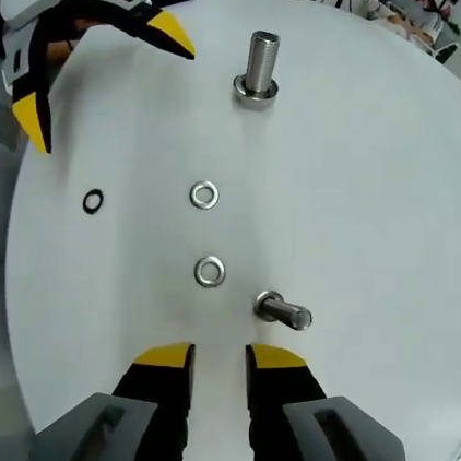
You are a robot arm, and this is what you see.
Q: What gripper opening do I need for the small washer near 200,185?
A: Around 1.8 centimeters
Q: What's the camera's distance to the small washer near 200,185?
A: Around 15.3 centimeters
